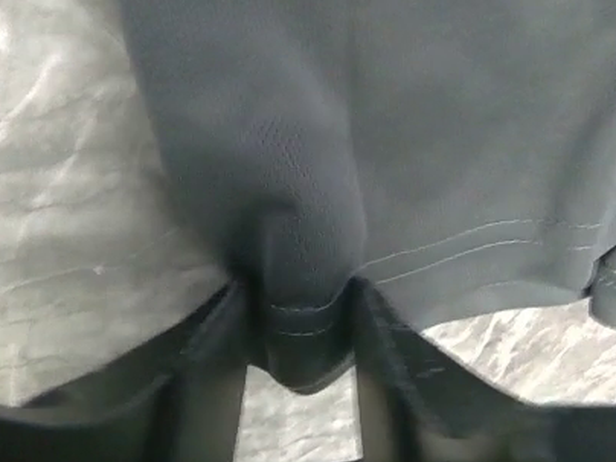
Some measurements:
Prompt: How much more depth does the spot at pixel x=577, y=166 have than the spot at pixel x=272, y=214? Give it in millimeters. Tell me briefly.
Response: Estimated 31mm.

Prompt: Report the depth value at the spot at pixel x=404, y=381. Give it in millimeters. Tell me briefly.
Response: It's roughly 82mm from the lens.

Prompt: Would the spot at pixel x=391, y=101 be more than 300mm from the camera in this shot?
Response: no

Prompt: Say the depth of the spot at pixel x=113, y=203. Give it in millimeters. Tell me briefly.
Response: It's 129mm away.

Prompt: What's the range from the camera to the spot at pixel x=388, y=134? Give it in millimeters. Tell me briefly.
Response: It's about 142mm away.

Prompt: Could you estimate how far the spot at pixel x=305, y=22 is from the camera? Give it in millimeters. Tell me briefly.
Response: Its depth is about 121mm.

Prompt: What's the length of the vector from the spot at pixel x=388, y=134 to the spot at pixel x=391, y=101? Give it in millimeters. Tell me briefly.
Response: Roughly 8mm.

